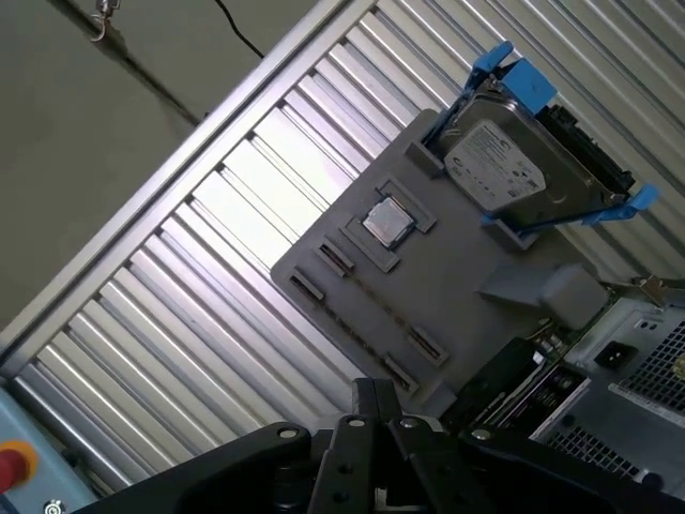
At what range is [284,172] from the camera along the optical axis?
37.6 centimetres

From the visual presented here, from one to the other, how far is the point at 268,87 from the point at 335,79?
6.1cm

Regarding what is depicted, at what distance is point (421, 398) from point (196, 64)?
0.943m

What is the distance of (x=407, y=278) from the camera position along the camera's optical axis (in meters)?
0.370

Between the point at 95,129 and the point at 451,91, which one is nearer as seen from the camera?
the point at 451,91

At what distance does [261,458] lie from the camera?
0.096 m

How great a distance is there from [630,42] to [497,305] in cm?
26.9

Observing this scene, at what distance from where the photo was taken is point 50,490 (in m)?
0.336

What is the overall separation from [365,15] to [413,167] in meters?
0.145

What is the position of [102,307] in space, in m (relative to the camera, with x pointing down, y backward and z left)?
(0.041, -0.374, 0.215)

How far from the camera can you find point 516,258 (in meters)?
0.372

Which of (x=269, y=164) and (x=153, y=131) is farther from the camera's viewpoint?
(x=153, y=131)

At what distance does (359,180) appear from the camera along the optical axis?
1.212ft

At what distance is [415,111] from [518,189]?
0.436 ft

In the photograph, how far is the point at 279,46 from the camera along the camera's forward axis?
37.5 cm

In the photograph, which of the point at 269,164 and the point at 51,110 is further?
the point at 51,110

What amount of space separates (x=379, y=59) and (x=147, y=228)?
0.256 m

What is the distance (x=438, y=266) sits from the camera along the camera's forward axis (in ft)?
1.215

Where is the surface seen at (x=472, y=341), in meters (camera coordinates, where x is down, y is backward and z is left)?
(0.070, -0.371, -0.114)

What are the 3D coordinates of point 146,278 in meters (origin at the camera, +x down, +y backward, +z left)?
(0.016, -0.375, 0.175)

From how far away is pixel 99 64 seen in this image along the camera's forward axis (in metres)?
0.874
